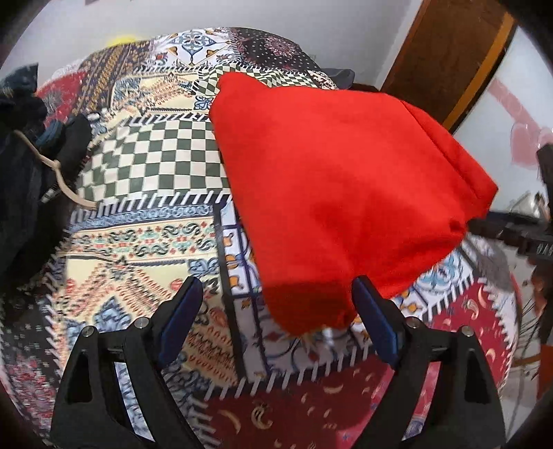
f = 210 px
How far from the spot at <277, 284> is the spot at <332, 224>, in inches? Digits only.
=> 2.0
What's the depth of the spot at <251, 333> in this frame, in inches? Digits only.
=> 4.9
How far does the camera sit from the spot at <332, 224>, in inches? Digits only.
=> 5.0
Of the two, the spot at <122, 135> and the spot at <277, 284>, which is closest to the camera?
=> spot at <277, 284>
Where along the depth axis is the spot at <383, 199>, counting from the camera, in inches? Digits only.
=> 5.1
How far off is the spot at <329, 168> from whoever took this picture, in inches? Digits only.
=> 5.3
From the camera, how far is the spot at <216, 62>, in inches? Digits only.
=> 13.0
